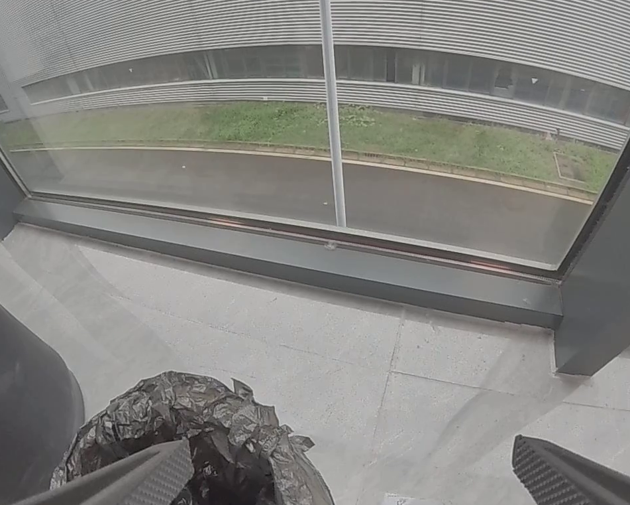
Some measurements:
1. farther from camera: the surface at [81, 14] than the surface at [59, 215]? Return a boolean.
False
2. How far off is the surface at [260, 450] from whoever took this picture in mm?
223
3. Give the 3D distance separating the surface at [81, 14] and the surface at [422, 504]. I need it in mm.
860
